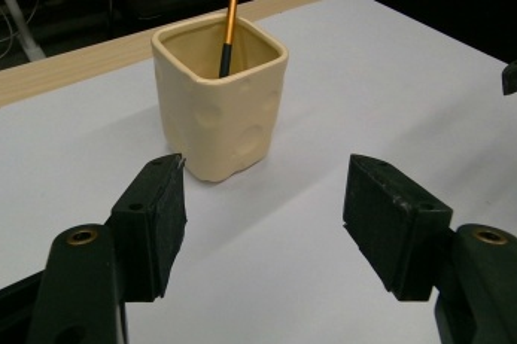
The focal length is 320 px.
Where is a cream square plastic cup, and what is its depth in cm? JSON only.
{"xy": [219, 110], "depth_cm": 21.8}
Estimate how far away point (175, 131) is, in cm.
27.1
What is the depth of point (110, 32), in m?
1.25
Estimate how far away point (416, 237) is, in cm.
7.6
